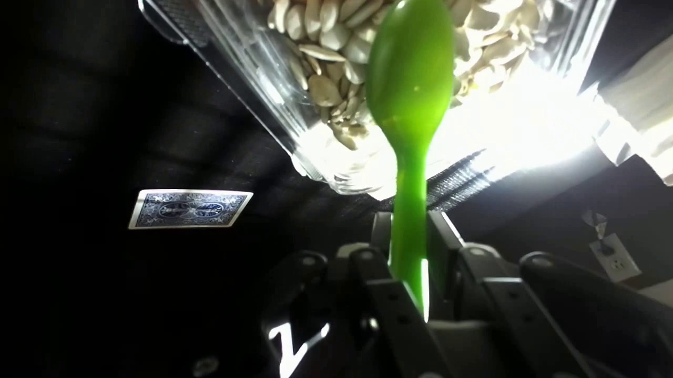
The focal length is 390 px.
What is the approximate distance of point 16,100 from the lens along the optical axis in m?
0.192

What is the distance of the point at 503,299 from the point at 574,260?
1127mm

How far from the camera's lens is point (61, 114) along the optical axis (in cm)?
20.7

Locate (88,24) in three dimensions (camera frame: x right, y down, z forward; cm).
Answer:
(-11.1, -7.4, 17.1)

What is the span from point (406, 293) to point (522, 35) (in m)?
0.153

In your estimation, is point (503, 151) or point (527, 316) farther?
point (503, 151)

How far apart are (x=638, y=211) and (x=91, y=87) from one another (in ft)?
3.653

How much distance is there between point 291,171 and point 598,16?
0.230 meters

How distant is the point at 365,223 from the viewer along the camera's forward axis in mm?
483

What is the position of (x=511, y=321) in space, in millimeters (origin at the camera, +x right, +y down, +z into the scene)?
(39, 29, 88)

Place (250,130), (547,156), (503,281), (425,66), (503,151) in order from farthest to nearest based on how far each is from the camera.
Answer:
(547,156) > (503,151) > (250,130) > (425,66) > (503,281)

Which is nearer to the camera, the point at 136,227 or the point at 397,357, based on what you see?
the point at 397,357

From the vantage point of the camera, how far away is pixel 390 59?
14.8 cm

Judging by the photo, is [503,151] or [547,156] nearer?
[503,151]

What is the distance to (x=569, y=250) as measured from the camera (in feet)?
3.437

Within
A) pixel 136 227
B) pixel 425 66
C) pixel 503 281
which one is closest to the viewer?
pixel 503 281

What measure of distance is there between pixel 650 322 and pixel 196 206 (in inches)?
11.87

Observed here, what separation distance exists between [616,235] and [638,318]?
1068 millimetres

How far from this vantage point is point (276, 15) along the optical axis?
0.495 ft

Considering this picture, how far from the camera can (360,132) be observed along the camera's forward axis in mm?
210

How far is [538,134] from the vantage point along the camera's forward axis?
0.407m

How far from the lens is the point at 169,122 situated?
9.22 inches

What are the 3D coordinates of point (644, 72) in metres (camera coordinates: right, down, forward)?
(0.206, -0.081, 0.260)
